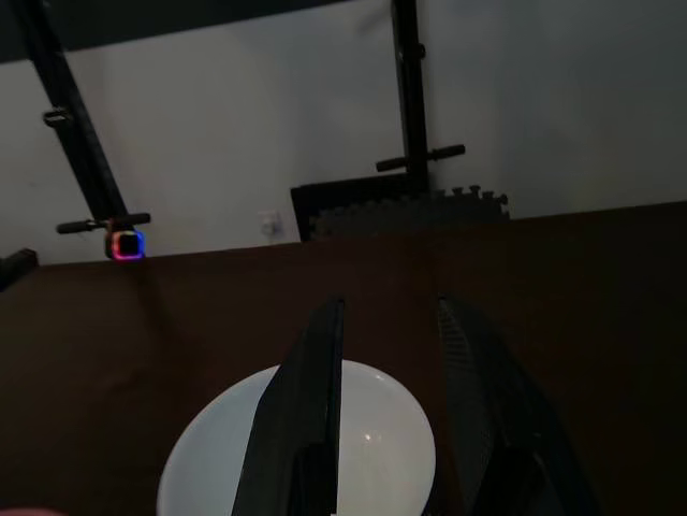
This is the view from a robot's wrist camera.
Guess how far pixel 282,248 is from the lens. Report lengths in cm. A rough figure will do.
57
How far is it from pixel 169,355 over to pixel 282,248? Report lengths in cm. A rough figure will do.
21
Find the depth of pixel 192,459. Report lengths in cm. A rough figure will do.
25
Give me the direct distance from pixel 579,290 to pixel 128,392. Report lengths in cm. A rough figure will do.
41
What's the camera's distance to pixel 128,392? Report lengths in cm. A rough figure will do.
36
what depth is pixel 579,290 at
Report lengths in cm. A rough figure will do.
39
